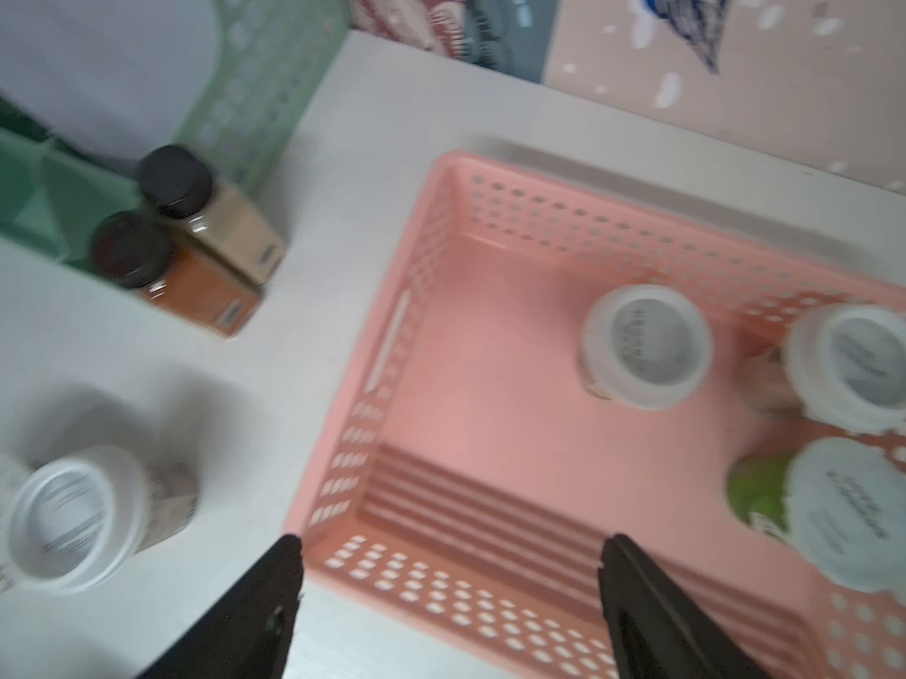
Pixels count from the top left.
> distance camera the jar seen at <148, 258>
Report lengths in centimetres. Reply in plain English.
The depth at the jar seen at <148, 258> is 21.4 cm.
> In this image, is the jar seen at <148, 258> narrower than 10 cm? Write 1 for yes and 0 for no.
1
